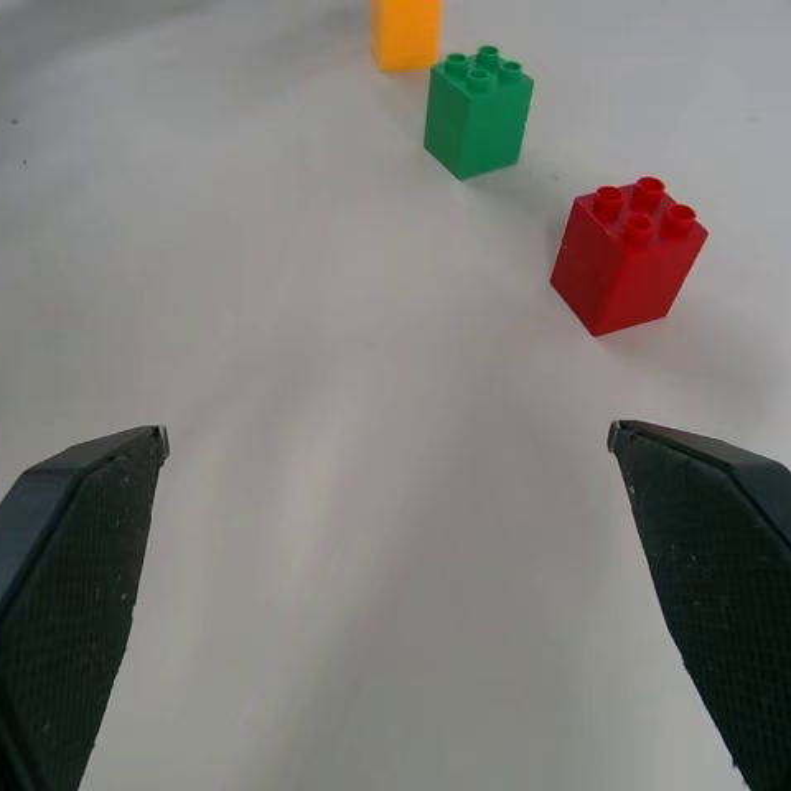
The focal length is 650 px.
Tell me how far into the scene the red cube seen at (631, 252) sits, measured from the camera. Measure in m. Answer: about 0.202 m
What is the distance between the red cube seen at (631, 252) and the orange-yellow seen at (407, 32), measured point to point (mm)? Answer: about 200 mm
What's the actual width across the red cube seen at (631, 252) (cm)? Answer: about 4.4 cm
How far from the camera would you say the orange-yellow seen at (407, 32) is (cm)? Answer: about 33.1 cm
